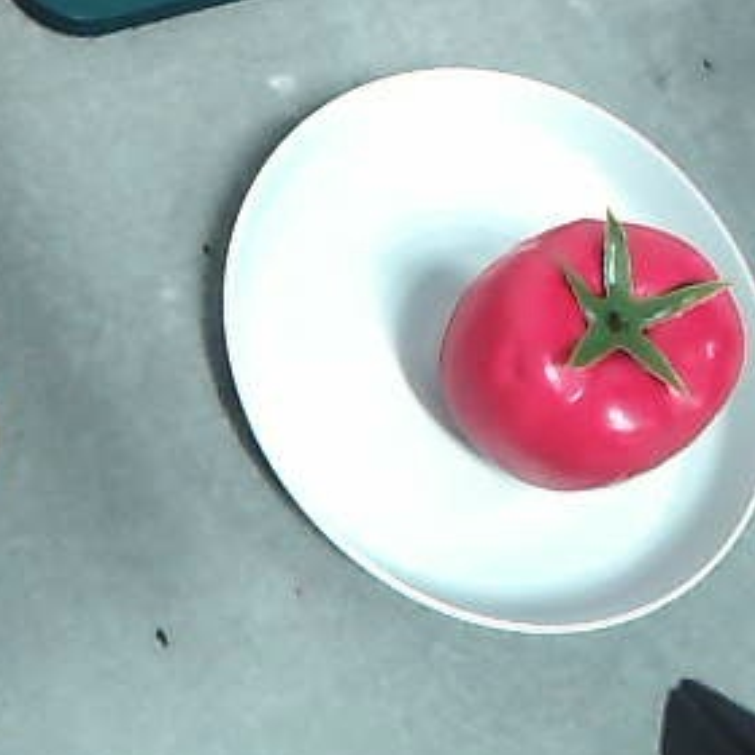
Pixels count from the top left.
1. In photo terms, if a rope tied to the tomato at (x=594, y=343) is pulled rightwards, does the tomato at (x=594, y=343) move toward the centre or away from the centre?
away from the centre
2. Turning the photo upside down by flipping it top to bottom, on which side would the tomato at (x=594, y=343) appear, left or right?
right
